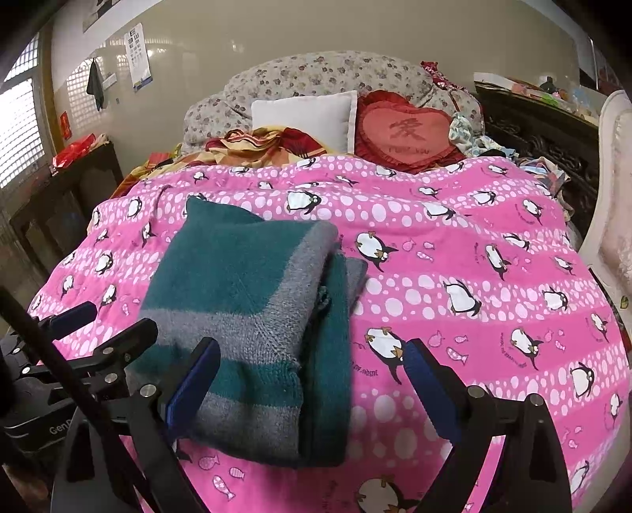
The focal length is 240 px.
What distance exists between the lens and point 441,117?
2.073ft

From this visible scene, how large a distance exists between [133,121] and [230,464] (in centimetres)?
193.7

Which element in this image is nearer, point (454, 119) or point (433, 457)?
point (433, 457)

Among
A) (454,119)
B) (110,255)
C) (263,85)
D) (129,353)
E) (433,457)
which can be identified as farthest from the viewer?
(263,85)

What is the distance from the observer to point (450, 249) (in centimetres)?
27.5

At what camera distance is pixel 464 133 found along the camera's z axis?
0.597 m

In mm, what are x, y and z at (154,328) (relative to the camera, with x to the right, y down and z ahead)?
(-105, 38, 134)

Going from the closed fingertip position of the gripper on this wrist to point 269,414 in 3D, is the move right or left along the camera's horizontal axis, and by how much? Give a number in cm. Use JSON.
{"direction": "left", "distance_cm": 2.5}

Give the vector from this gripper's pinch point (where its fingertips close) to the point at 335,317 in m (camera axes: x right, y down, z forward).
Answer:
(0.018, 0.000, 0.061)

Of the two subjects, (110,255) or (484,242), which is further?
(110,255)

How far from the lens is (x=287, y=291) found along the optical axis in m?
0.164

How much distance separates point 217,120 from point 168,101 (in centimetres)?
64.5

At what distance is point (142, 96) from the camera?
38.40 inches

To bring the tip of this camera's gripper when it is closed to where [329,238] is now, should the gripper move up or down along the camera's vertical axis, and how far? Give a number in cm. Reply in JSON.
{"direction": "up", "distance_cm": 6.6}

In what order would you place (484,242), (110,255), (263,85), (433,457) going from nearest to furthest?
(433,457)
(484,242)
(110,255)
(263,85)

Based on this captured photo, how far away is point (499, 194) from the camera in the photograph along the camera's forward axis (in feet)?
1.184

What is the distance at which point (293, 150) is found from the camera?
685 millimetres

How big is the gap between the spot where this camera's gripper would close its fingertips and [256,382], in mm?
44

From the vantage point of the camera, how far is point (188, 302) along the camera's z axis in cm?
17.7

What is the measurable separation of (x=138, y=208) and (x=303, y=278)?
1.408 ft

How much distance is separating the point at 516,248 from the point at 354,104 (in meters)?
0.733

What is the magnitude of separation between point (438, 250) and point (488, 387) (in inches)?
6.96

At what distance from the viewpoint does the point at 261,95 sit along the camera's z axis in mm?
780

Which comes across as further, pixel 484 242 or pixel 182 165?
pixel 182 165

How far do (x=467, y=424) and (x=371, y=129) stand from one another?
0.885 meters

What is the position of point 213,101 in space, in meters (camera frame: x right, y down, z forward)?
(-0.438, -0.765, 0.825)

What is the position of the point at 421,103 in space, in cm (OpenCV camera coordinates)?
(43.3, -66.4, 71.5)
